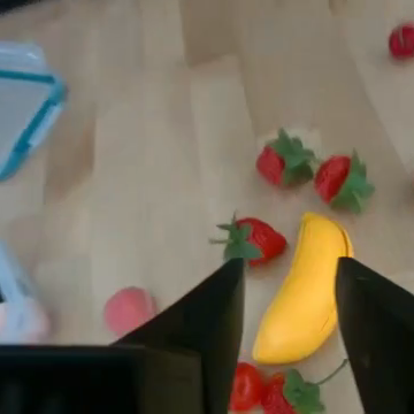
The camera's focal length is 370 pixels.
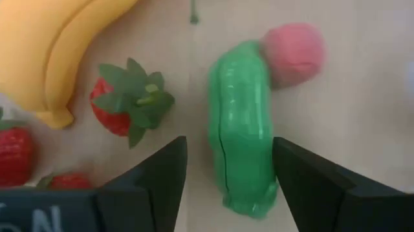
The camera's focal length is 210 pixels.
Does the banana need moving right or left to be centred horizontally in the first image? left
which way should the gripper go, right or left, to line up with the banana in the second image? left
